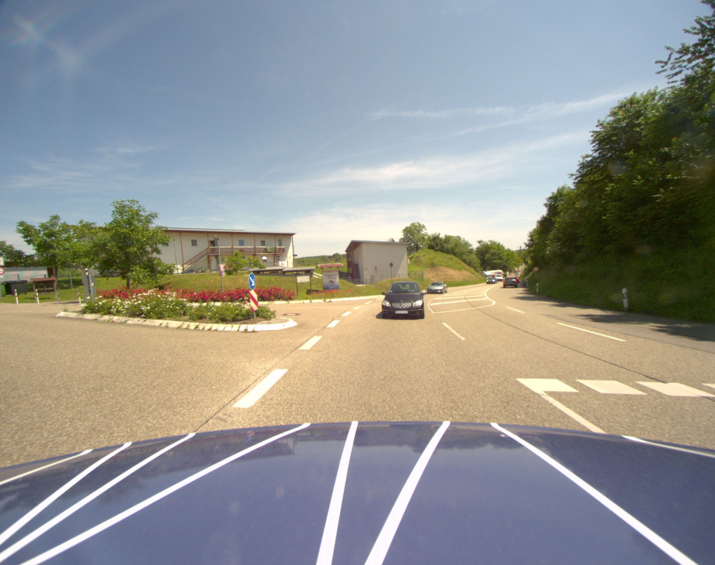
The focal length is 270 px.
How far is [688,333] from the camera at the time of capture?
697 cm

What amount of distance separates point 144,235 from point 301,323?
672 inches

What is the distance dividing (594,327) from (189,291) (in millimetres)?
21946

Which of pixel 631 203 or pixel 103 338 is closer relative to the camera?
pixel 103 338

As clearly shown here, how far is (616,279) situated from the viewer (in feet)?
52.6

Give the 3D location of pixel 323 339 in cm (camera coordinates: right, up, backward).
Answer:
(-104, -171, -808)

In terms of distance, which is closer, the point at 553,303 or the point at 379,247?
the point at 553,303

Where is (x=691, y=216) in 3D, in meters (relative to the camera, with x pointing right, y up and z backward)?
(14.99, 2.94, -12.39)

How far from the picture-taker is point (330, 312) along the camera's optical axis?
47.3ft

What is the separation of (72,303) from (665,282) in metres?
35.1

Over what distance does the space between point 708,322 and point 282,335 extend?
1312 centimetres

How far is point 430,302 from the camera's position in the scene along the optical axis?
56.0 ft

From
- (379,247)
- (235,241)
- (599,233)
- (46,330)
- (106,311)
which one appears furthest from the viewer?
(235,241)

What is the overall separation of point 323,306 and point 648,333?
1407cm

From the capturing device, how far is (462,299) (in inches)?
723

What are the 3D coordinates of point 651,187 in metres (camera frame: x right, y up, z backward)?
(15.09, 4.85, -14.18)

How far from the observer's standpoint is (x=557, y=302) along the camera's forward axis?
15.5 meters

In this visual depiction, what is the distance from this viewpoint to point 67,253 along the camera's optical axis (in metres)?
24.8

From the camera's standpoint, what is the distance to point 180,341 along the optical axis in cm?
786

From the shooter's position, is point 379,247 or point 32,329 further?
point 379,247

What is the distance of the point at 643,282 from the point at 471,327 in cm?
1216

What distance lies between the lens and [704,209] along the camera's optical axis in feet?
38.0

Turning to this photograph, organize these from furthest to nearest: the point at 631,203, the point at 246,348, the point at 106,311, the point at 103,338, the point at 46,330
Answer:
the point at 631,203, the point at 106,311, the point at 46,330, the point at 103,338, the point at 246,348
